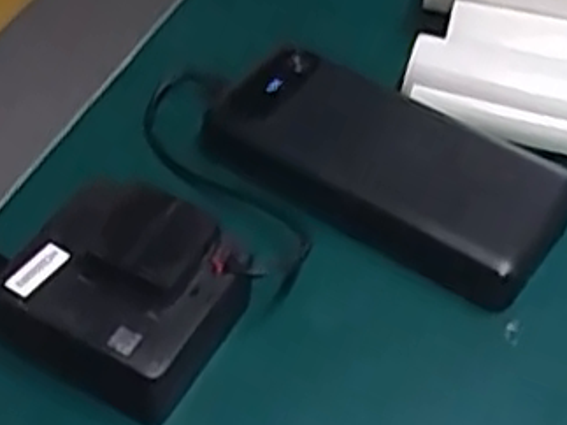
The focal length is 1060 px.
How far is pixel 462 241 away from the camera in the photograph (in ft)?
1.410

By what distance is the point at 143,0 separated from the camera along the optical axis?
179.1cm

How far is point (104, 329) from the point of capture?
1.217 ft

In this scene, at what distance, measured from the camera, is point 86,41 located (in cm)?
184.4

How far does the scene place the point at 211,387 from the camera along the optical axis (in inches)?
15.65

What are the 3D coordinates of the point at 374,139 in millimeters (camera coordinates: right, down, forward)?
(40, -32, 467)

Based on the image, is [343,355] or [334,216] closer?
[343,355]

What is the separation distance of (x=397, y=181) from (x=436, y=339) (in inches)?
2.86

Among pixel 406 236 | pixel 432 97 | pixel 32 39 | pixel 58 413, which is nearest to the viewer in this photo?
pixel 58 413

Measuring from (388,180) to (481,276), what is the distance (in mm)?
58

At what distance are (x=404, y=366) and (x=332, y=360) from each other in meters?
0.028

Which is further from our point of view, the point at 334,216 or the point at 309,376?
the point at 334,216

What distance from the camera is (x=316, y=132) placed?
1.548 ft

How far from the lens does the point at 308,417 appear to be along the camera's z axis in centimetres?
39.4

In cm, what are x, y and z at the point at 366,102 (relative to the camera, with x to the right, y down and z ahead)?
(3.7, -4.9, 47.9)

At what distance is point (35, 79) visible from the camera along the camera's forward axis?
1.893 m

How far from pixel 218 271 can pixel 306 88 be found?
0.409 ft

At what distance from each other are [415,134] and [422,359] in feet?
0.353

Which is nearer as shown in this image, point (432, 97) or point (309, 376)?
point (309, 376)

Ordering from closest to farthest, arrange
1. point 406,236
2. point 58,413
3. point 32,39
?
point 58,413
point 406,236
point 32,39

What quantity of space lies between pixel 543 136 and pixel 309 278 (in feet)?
0.437

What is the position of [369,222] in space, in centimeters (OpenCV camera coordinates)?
(3.6, 0.4, 44.5)

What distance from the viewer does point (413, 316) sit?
0.425 meters
